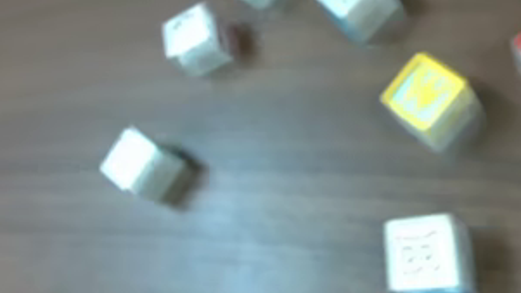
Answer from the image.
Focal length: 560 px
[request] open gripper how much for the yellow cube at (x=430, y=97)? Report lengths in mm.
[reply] 33
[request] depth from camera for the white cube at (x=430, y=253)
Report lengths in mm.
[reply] 230
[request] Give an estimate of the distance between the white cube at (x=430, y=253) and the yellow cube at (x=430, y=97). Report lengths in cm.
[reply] 7.0
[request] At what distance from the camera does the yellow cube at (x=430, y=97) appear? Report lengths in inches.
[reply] 10.0
